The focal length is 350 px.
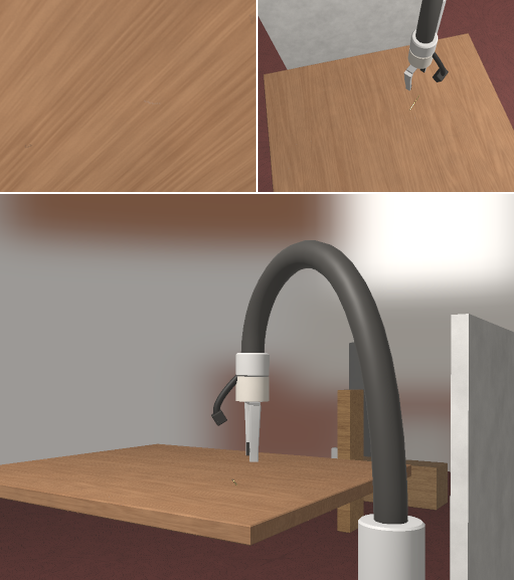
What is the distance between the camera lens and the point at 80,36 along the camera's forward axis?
13.3 cm

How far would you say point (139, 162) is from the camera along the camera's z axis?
6.54 inches

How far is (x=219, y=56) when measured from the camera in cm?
14.4

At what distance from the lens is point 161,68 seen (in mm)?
143

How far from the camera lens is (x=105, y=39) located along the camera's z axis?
134 millimetres

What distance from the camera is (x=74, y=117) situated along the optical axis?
0.150 meters
